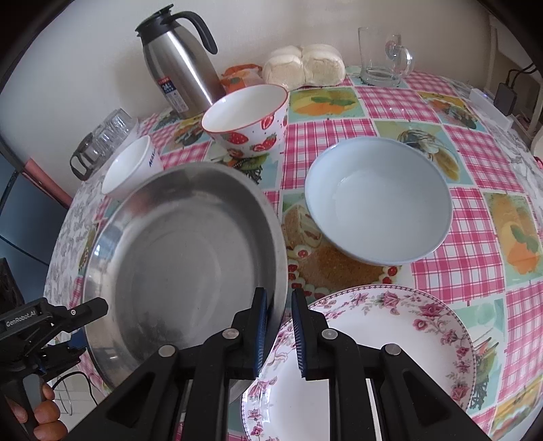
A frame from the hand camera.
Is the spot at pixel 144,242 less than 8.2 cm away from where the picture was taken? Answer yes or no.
no
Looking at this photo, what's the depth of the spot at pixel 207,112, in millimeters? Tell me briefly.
The distance between the lens and the spot at pixel 207,112 is 234 mm.
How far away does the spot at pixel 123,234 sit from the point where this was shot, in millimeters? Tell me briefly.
The spot at pixel 123,234 appears at a camera distance of 202 mm.
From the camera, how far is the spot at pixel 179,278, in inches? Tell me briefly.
Relative to the camera, the spot at pixel 179,278 sits at a depth of 7 in.
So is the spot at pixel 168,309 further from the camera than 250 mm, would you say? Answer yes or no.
no
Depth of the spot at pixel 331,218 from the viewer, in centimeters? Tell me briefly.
From where the picture was taken, the spot at pixel 331,218 is about 16 cm away.
